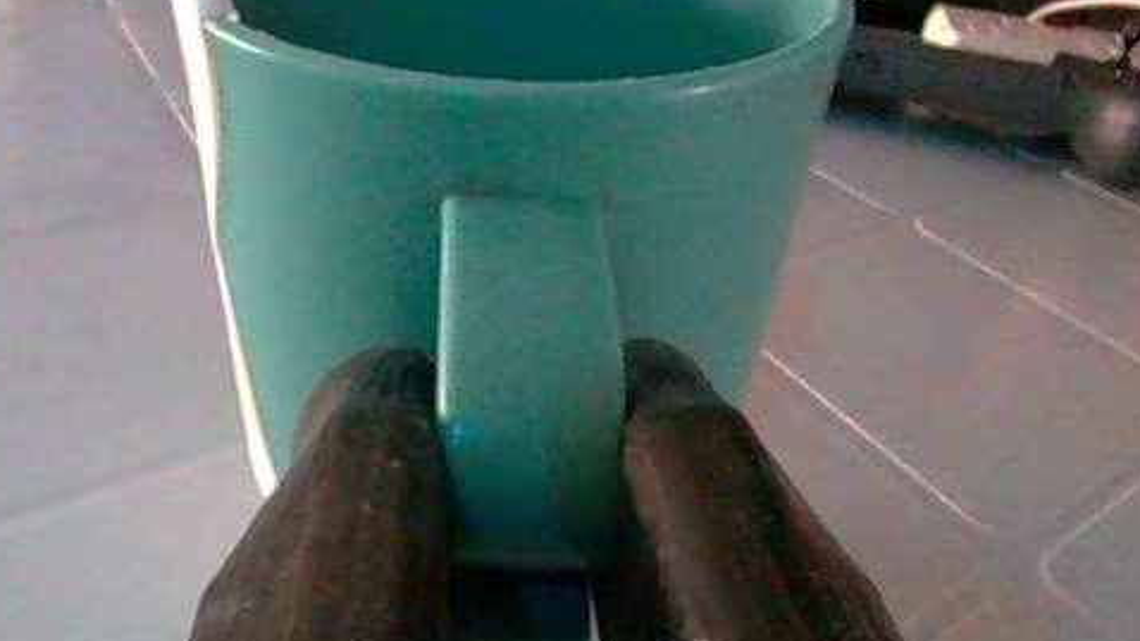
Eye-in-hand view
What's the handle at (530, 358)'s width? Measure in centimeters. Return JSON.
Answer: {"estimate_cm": 1.4}
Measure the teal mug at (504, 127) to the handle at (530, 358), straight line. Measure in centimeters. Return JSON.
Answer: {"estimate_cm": 2.3}
